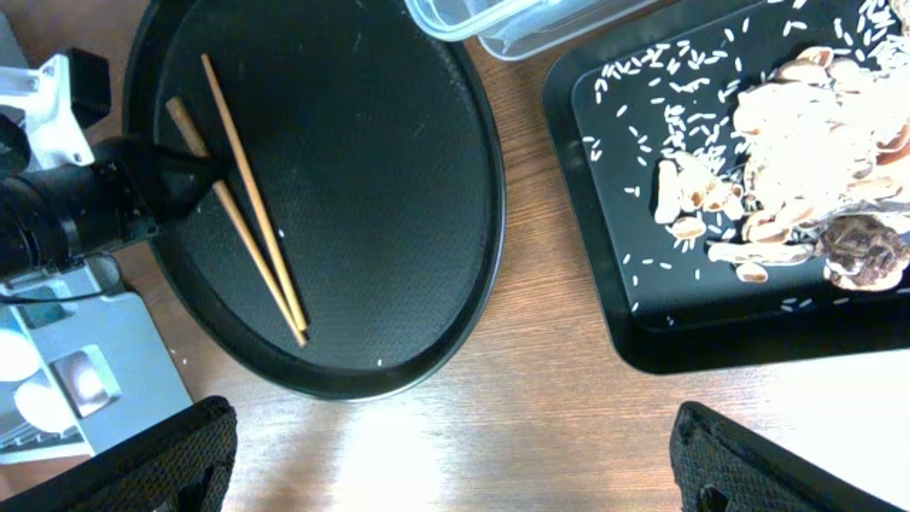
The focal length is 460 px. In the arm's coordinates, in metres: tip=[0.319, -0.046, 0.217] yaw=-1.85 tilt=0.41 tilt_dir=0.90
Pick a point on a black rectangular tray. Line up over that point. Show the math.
Black rectangular tray: at (703, 324)
Spot straight below the gripper: (579, 229)
Error right in the image ≈ 0.075 m
Error up in the image ≈ -0.060 m
Image right, in the arm's axes = (cos(yaw), sin(yaw)) = (cos(-1.85), sin(-1.85)) = (-0.276, -0.961)
Image up, in the arm's axes = (-sin(yaw), cos(yaw)) = (0.961, -0.276)
Move = error right × image right + error up × image up = 0.075 × (-0.276, -0.961) + (-0.060) × (0.961, -0.276) = (-0.078, -0.056) m
Target = tip + move = (0.319, -0.046) + (-0.078, -0.056) = (0.241, -0.102) m
Length of the move = √((-0.078)² + (-0.056)²) = 0.096 m
Lined up before the move (within 0.02 m)? 0.096 ≥ 0.02, so no
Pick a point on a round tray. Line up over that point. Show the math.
Round tray: at (359, 104)
Spot straight below the gripper: (579, 229)
Error right in the image ≈ -0.162 m
Error up in the image ≈ 0.073 m
Image right, in the arm's axes = (cos(yaw), sin(yaw)) = (cos(-1.85), sin(-1.85)) = (-0.276, -0.961)
Image up, in the arm's axes = (-sin(yaw), cos(yaw)) = (0.961, -0.276)
Move = error right × image right + error up × image up = -0.162 × (-0.276, -0.961) + 0.073 × (0.961, -0.276) = (0.115, 0.136) m
Target = tip + move = (0.319, -0.046) + (0.115, 0.136) = (0.434, 0.090) m
Length of the move = √(0.115² + 0.136²) = 0.178 m
Lined up before the move (within 0.02 m)? 0.178 ≥ 0.02, so no
